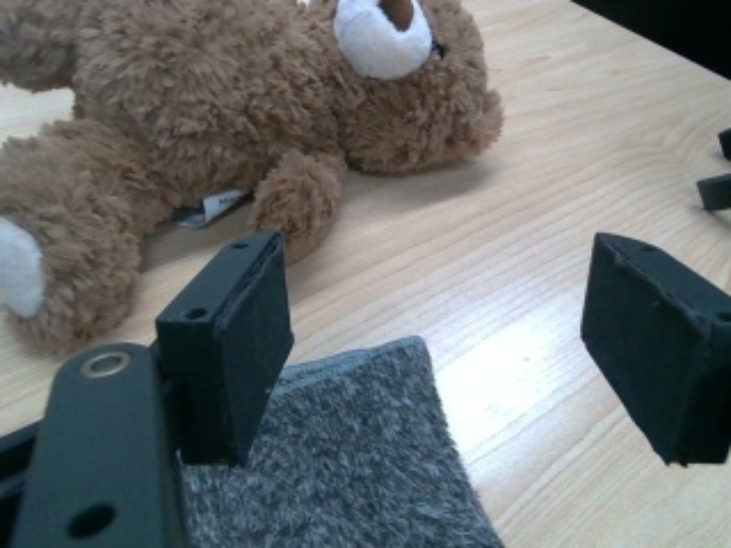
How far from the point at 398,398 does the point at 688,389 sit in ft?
0.485

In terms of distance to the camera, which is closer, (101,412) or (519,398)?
(101,412)

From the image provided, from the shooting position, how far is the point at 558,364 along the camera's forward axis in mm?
251

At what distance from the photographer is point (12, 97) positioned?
0.394 meters

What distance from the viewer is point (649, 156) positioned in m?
0.384

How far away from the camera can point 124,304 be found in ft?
0.826

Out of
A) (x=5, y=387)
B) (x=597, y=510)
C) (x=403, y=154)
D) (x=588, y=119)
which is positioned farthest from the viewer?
(x=588, y=119)

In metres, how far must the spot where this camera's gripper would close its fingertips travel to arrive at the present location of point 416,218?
0.218

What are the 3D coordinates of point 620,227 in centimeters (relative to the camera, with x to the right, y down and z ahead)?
(17.5, -3.2, 32.5)

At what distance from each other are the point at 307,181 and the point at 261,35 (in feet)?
0.282

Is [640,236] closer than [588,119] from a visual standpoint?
Yes

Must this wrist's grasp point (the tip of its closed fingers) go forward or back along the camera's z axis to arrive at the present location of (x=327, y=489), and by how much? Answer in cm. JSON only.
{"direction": "forward", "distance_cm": 8.5}

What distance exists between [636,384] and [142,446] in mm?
79

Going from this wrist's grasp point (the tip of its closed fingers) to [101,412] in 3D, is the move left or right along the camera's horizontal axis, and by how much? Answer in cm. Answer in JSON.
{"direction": "left", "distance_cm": 4.7}

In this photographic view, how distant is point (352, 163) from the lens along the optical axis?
34.2cm

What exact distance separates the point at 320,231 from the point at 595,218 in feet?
0.625

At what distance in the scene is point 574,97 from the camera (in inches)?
17.41

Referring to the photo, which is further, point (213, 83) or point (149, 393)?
point (213, 83)

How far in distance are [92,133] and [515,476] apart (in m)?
0.260

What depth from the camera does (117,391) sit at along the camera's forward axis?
0.069m

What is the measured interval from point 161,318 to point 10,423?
200 mm

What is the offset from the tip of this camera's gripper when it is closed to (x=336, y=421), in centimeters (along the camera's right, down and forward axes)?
(-2.5, 6.6, 10.0)

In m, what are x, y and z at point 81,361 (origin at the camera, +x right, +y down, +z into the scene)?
(-0.041, 0.013, 0.076)

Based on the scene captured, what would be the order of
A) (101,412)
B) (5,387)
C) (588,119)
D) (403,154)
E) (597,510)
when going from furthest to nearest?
(588,119)
(403,154)
(5,387)
(597,510)
(101,412)

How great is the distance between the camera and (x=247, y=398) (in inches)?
3.39

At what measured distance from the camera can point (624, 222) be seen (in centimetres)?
32.8

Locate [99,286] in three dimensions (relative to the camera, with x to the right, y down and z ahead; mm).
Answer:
(-120, 6, 234)
